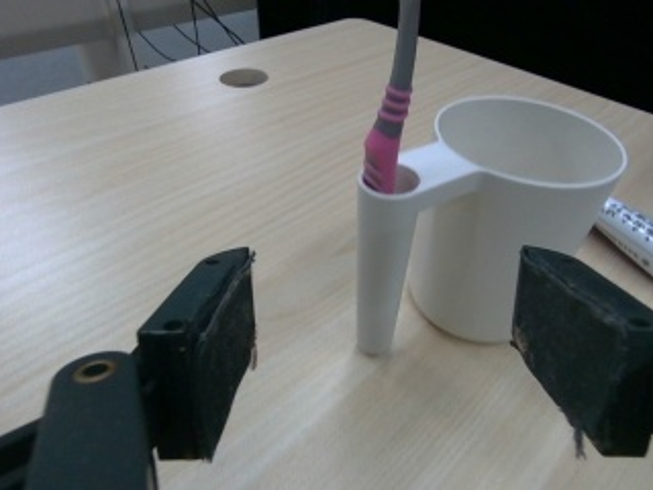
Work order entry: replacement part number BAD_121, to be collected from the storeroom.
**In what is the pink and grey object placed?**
It is placed in the narrow white holder attached to the side of the cup.

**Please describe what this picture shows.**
The picture shows the open black jaws of a gripper in front of a white cup with an attached narrow holder containing a pink and grey toothbrush, all on a light wooden table.

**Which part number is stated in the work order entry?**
The stated part number is BAD_121.

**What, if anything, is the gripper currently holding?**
The gripper is not holding anything.

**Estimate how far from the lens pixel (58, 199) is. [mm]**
298 mm

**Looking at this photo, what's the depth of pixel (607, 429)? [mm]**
68 mm

